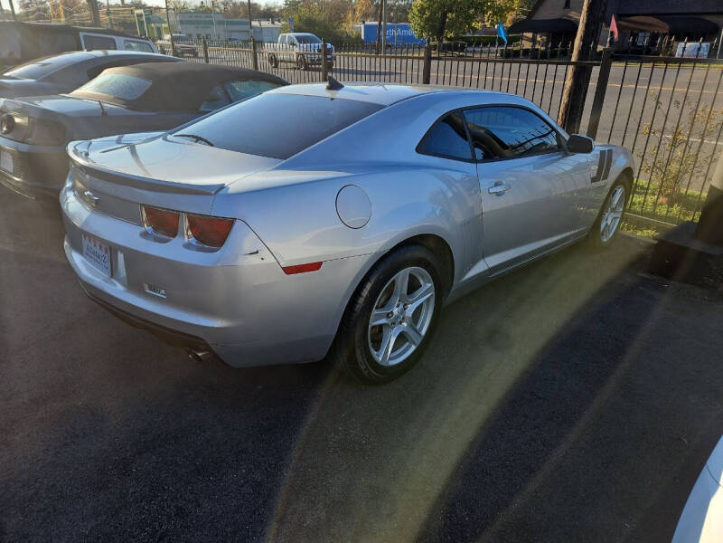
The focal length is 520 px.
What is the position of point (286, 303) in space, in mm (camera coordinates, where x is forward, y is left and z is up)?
(2271, 332, -141)

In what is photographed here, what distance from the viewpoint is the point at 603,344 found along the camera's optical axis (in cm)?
342

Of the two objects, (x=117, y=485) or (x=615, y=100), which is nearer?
(x=117, y=485)

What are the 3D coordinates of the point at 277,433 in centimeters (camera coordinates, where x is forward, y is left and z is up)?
(254, 41, -80)

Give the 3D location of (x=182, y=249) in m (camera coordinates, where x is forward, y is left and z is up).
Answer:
(2.19, 0.76, 0.09)

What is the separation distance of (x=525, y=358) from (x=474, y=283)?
22.2 inches

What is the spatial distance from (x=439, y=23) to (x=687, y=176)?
37.7 m

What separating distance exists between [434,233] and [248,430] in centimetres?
140

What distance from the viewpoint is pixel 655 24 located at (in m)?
40.2

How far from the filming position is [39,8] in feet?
156

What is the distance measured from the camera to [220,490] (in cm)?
221

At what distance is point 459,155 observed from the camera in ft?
10.1

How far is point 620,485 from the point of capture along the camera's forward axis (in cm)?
228

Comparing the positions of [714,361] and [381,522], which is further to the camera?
[714,361]

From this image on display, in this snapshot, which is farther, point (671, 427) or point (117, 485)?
point (671, 427)

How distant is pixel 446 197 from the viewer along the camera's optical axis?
9.41 ft

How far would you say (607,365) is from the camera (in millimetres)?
3182

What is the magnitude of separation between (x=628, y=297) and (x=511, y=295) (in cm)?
96

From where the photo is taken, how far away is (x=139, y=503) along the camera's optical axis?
2.12 metres

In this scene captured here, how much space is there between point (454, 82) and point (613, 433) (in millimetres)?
15806

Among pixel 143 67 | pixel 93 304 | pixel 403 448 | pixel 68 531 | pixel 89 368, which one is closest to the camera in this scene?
pixel 68 531

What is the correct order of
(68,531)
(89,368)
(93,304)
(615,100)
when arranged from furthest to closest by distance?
(615,100) > (93,304) > (89,368) > (68,531)

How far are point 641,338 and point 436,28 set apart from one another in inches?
1687
